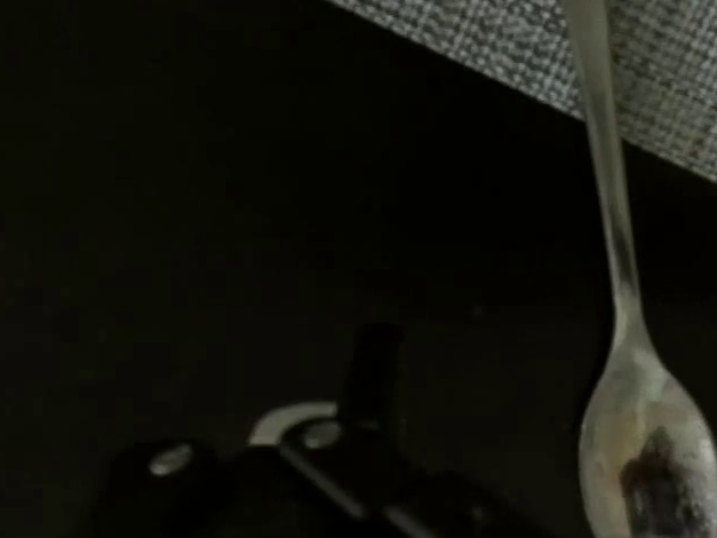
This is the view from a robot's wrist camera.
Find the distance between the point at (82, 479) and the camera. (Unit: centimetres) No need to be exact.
21 centimetres
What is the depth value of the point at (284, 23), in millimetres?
183 millimetres
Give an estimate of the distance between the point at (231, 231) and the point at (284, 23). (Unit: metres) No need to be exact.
0.05 metres
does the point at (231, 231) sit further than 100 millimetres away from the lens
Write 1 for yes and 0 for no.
1
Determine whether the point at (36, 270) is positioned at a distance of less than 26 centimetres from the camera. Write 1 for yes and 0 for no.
1
